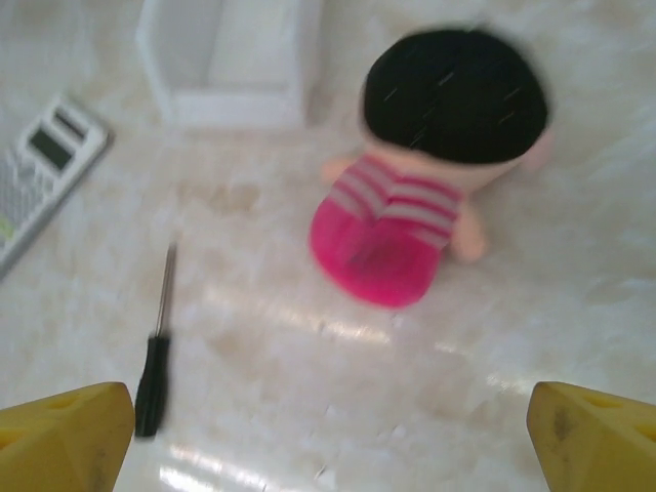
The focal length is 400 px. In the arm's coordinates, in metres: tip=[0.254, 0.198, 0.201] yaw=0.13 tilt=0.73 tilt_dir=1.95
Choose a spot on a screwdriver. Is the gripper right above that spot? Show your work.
Screwdriver: pixel (154, 384)
Going straight down, the gripper lands at: (388, 369)
Error right in the picture: about -0.174 m
Error up in the picture: about -0.013 m
Picture right, in the arm's axes = (cos(yaw), sin(yaw)) = (cos(0.13), sin(0.13)) = (0.992, 0.130)
Picture up, in the arm's axes = (-sin(yaw), cos(yaw)) = (-0.130, 0.992)
Move = error right * picture right + error up * picture up = -0.174 * (0.992, 0.130) + (-0.013) * (-0.130, 0.992) = (-0.171, -0.036) m
Target = tip + move = (0.254, 0.198) + (-0.171, -0.036) = (0.083, 0.162) m
Length of the move = sqrt((-0.171)^2 + (-0.036)^2) = 0.175 m
Lined up (within 0.02 m)? 0.175 >= 0.02, so no
